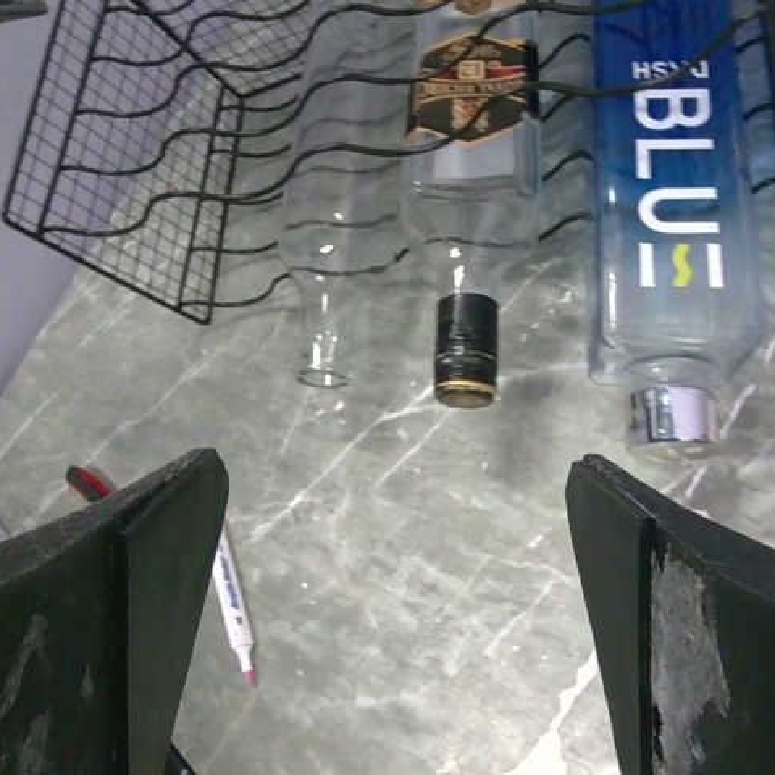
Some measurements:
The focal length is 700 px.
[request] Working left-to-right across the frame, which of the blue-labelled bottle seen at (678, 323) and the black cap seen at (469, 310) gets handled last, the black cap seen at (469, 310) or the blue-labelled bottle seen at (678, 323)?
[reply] the blue-labelled bottle
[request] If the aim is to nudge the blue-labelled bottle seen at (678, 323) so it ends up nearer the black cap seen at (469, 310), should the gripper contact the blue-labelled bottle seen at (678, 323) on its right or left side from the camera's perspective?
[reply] right
